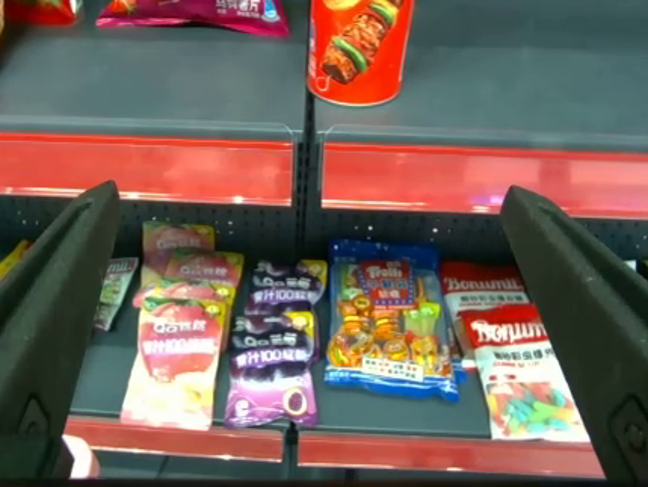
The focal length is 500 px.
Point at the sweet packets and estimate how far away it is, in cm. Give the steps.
Pixel: (281, 341)
Edge pixels: (231, 340), (319, 347)
Size in pixels = sqrt((319 - 231)^2 + (347 - 340)^2) = 88 px
Physical size: about 11.4 cm
Depth = focal length * physical size / size in pixels = 500 * 11.4 / 88 = 64.8 cm
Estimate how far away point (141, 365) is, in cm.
61.7
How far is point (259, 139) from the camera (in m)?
0.304
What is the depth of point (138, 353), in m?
0.629
